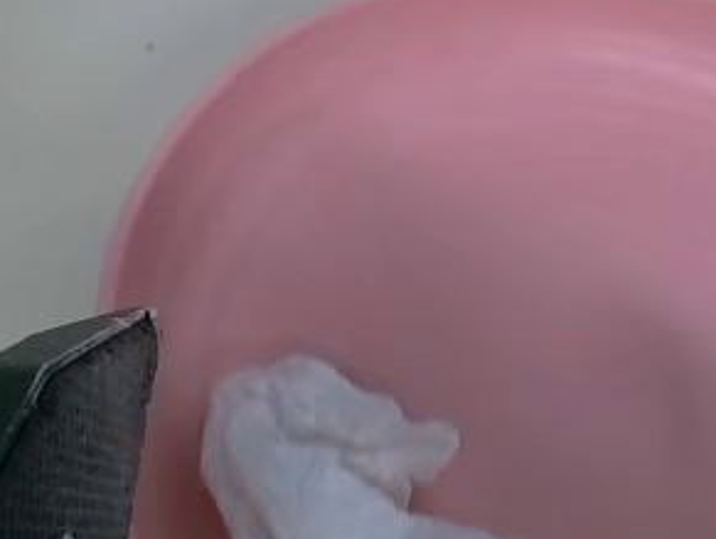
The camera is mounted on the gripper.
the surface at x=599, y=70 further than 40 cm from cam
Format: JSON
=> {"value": false}
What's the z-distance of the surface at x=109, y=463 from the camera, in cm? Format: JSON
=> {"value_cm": 8.6}
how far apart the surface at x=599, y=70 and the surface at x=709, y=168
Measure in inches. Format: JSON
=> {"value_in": 1.4}
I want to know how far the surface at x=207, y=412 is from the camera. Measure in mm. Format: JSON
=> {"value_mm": 149}
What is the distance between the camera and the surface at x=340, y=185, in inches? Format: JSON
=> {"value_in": 7.5}
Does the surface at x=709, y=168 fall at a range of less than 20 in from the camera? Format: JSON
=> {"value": true}
